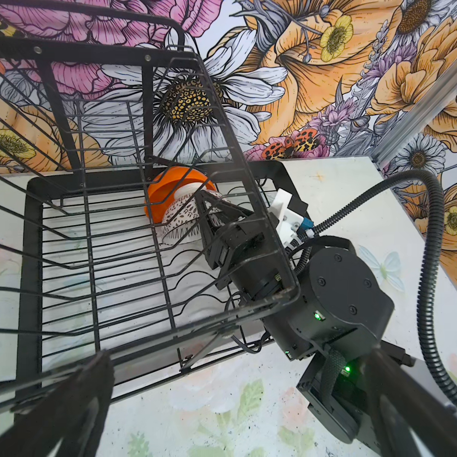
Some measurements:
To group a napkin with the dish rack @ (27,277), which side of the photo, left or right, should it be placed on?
Left
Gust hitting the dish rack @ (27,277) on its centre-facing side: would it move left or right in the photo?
Left
